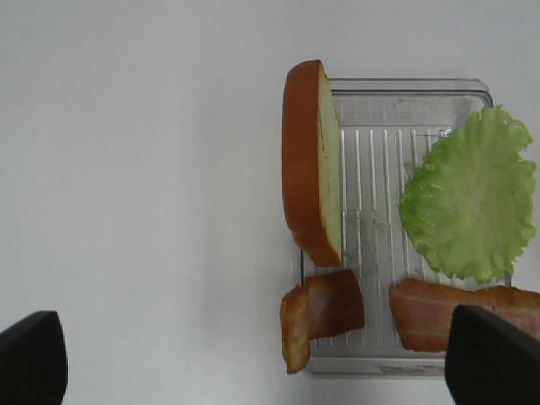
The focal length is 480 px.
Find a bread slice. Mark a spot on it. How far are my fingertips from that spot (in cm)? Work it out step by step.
Where the fingertips would meet: at (256, 342), depth: about 12.1 cm
Bread slice: at (311, 143), depth: about 23.7 cm
Ahead = object depth - fingertip depth = 23.7 - 12.1 = 11.6 cm
Right of the fingertips: about 2.7 cm
Down from the fingertips: about -6.6 cm
Straight-line distance = sqrt(ahead^2 + right^2 + down^2) = sqrt(11.6^2 + 2.7^2 + (-6.6)^2) = 13.6 cm
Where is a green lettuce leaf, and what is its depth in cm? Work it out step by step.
Position in the image: (467, 199)
Opposite edges: (435, 270), (521, 122)
Apparent size = sqrt((521 - 435)^2 + (270 - 122)^2) = 171 px
True size: about 11.3 cm
Depth = focal length * true size / apparent size = 480 * 11.3 / 171 = 31.7 cm
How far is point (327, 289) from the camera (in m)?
0.348
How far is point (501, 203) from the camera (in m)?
0.304
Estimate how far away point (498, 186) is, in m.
0.306
